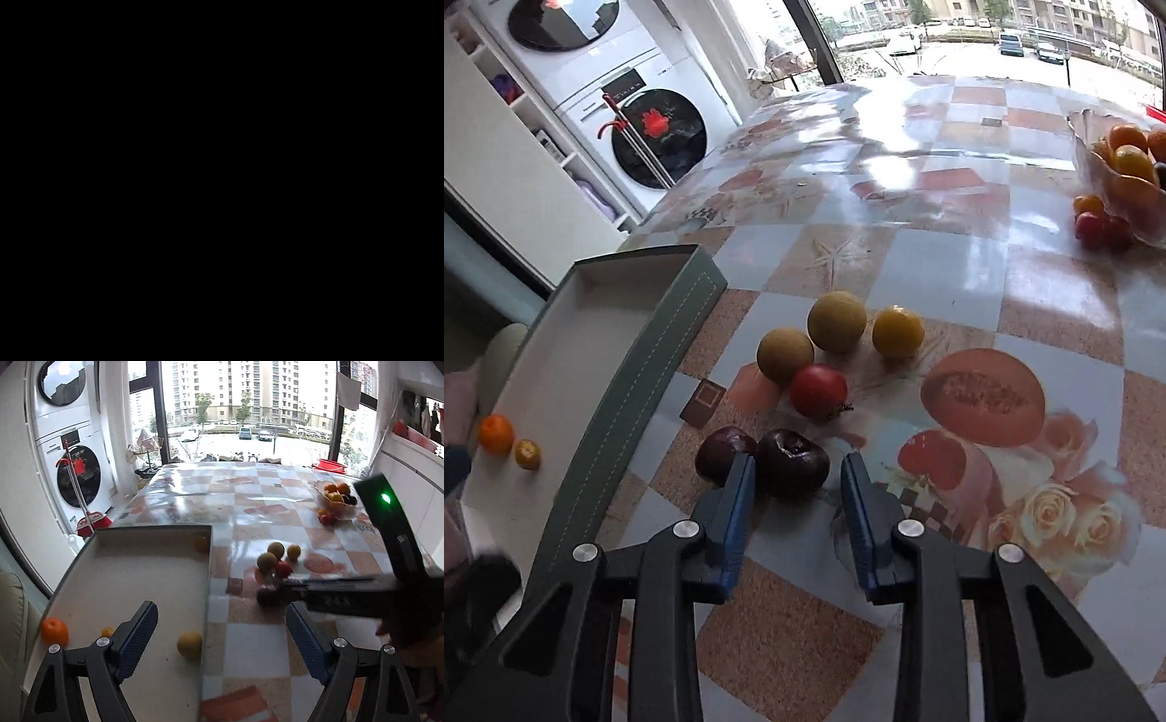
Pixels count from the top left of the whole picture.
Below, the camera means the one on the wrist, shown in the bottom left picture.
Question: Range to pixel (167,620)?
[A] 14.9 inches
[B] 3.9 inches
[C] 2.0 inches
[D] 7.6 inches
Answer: [D]

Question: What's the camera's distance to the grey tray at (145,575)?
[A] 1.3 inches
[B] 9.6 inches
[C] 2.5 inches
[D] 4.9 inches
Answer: [B]

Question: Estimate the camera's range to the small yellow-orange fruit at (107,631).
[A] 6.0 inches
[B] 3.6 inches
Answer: [A]

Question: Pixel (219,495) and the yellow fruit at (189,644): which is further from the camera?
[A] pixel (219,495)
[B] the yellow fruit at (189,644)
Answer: [A]

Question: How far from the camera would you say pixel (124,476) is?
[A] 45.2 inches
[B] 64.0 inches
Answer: [B]

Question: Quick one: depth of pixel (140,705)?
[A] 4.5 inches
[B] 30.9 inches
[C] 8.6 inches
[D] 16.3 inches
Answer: [A]

